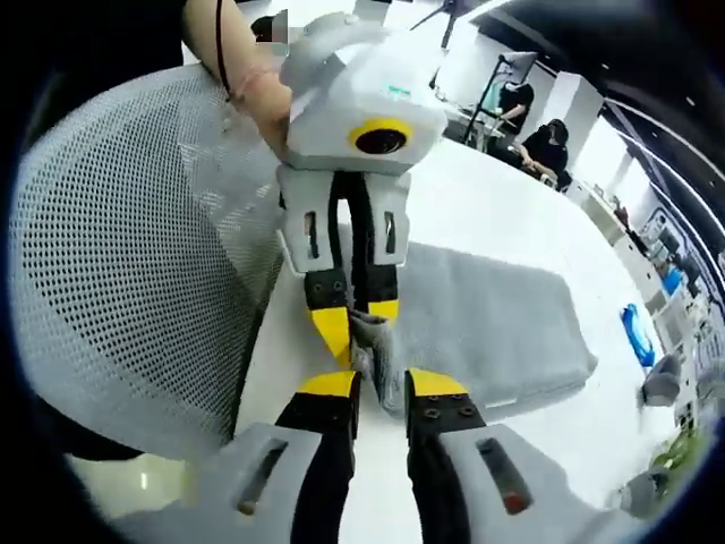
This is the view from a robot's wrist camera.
Input: Taking 0.8m as the threshold, is the spot at [434, 221] beyond it from the camera? Reply YES or NO.
Output: NO
Input: The towel at [499, 323] — depth?
Output: 0.229m
Input: For this photo, is the spot at [477, 246] or the spot at [472, 320] closer to the camera?
Output: The spot at [472, 320]
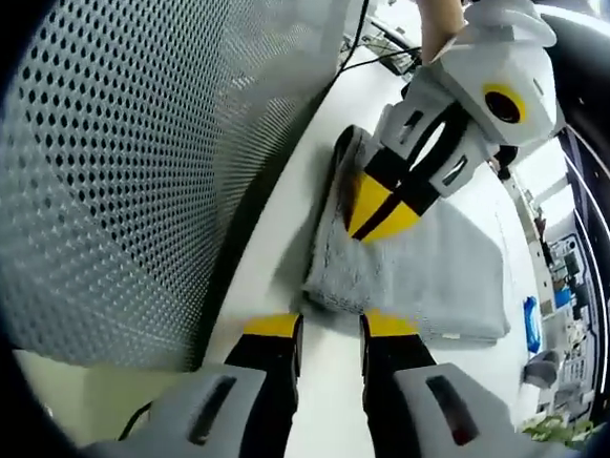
Input: Taking 0.16m as the threshold, is the spot at [371, 107] beyond it from the camera? Reply YES or NO.
Output: YES
Input: The spot at [468, 102] — depth?
Output: 0.089m
Input: For this photo, is the spot at [230, 363] or the towel at [428, 270] closer to the camera?
Output: The spot at [230, 363]
